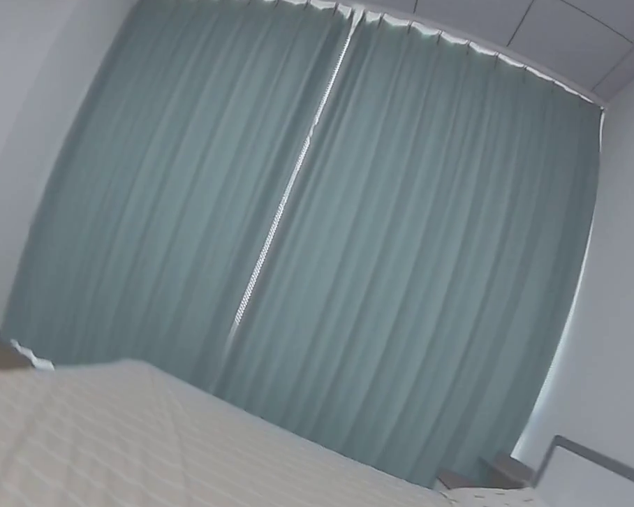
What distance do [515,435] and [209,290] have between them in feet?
6.165

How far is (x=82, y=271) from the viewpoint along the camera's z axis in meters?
1.961

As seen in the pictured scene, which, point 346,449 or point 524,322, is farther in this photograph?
point 524,322

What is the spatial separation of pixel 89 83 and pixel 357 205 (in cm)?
206.2

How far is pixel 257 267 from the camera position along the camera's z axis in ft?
6.405

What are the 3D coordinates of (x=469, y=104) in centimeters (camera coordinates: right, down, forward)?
(92.1, -89.9, 216.5)

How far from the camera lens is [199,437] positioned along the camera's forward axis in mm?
980

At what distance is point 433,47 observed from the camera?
7.403 ft

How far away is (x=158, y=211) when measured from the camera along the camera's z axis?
202.9cm

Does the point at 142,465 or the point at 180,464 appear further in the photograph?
the point at 180,464

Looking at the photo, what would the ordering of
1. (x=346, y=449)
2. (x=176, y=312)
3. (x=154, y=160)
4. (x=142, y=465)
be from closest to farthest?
(x=142, y=465) < (x=346, y=449) < (x=176, y=312) < (x=154, y=160)

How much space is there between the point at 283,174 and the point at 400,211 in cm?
66.1

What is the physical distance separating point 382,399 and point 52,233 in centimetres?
229.3

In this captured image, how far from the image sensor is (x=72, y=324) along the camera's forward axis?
189.0 cm

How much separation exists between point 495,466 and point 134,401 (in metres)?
1.812

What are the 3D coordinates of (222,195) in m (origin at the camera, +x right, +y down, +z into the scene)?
(-0.520, -0.342, 2.042)

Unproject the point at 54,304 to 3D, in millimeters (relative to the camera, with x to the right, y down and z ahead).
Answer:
(-1666, 256, 1918)

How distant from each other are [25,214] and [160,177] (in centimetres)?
101.9

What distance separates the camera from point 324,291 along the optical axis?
192.6cm

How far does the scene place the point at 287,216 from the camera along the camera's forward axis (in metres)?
2.015

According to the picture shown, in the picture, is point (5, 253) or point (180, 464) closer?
point (180, 464)

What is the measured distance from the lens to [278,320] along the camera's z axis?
1892 mm

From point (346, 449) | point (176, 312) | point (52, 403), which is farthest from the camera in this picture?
point (176, 312)
